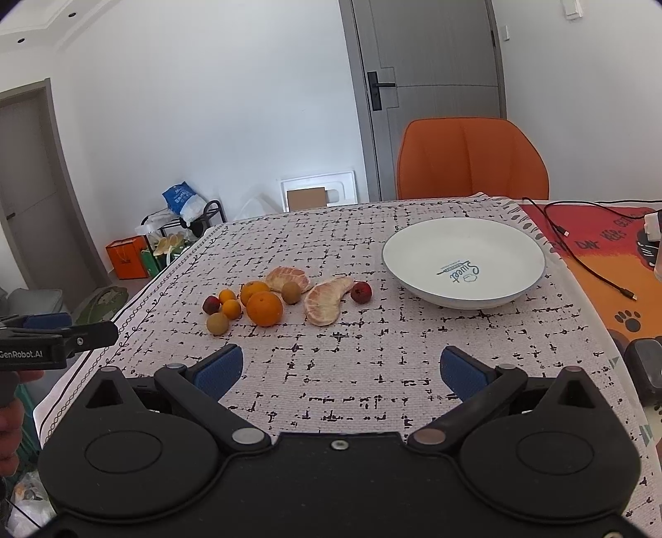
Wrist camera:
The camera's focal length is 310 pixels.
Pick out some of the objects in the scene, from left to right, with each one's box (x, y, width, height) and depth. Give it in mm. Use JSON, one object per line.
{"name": "orange shopping bag", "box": [106, 236, 43, 43], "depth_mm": 2044}
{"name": "blue plastic bag", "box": [163, 182, 43, 43], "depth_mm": 1783}
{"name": "dark red fruit", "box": [202, 296, 19, 19], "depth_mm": 372}
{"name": "brown longan", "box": [206, 312, 24, 24], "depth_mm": 337}
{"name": "peeled citrus segment", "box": [264, 267, 48, 26], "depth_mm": 407}
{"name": "brown longan", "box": [281, 281, 21, 24], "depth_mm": 371}
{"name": "brown cardboard box", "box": [287, 187, 40, 24], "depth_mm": 1821}
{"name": "peeled citrus segment", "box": [304, 277, 50, 50], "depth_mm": 344}
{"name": "dark red fruit", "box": [350, 282, 22, 22], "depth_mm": 346}
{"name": "gray door", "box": [352, 0, 150, 200], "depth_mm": 1343}
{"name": "white plate", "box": [382, 217, 163, 93], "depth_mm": 385}
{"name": "orange chair", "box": [396, 118, 153, 81], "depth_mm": 790}

